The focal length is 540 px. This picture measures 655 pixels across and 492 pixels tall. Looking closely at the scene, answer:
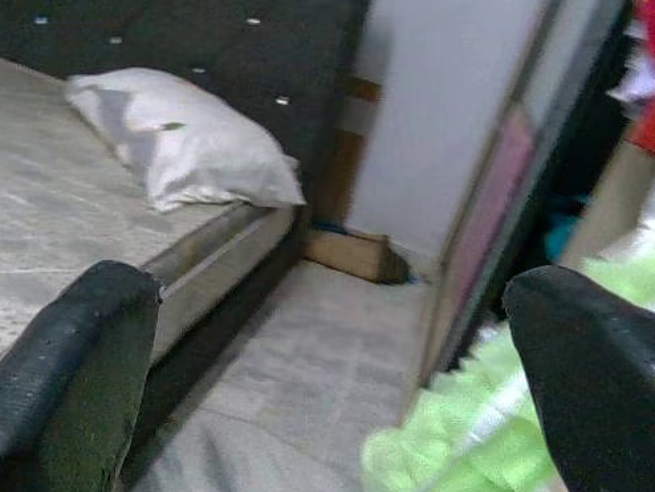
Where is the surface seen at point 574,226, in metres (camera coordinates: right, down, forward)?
(0.427, -0.034, 0.961)

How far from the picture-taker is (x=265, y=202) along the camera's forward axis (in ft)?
3.86

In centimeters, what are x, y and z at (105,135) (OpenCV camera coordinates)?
(-52.3, -25.9, 124.3)

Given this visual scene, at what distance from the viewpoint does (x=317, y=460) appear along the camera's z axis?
43.08 inches

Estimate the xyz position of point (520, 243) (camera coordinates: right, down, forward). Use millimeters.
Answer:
(336, -4, 964)

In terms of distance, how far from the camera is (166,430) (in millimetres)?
1054

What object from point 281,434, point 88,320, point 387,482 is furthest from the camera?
point 281,434

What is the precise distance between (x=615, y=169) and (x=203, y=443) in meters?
0.87

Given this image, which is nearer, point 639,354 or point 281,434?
point 639,354

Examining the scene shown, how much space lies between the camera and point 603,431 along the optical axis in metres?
0.08

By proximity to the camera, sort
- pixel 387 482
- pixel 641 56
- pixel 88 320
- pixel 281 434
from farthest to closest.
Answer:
pixel 281 434 > pixel 387 482 > pixel 641 56 > pixel 88 320

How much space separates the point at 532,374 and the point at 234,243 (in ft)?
3.24

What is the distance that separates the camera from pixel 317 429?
117.2 cm

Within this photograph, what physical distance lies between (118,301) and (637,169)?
82.3 centimetres

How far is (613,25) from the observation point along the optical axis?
2.723ft

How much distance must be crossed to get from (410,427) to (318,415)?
1.373 ft

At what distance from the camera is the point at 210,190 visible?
3.508 feet

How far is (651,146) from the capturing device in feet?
2.04

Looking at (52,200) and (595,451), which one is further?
(52,200)

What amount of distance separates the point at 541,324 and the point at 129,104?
1.26 metres

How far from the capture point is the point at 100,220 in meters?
0.91

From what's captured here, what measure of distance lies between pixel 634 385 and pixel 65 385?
7.0 cm

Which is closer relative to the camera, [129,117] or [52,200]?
[52,200]
